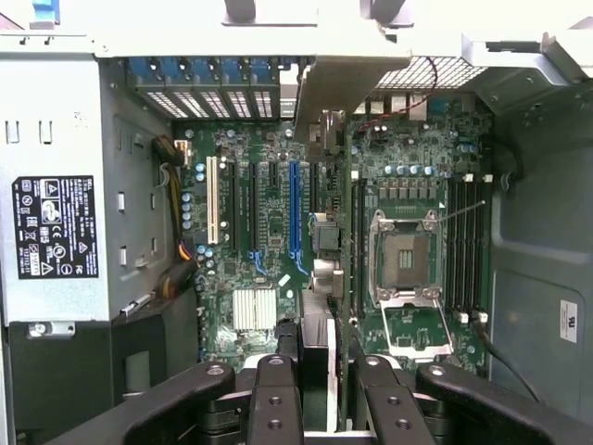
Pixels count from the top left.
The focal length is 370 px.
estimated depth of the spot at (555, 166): 29.3 centimetres.
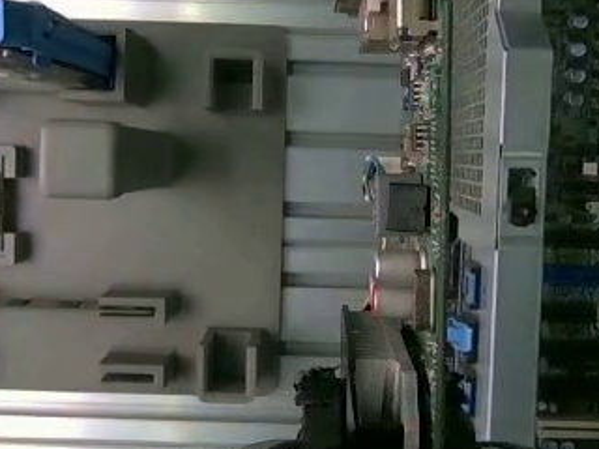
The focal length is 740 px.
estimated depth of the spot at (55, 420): 43.6 centimetres.
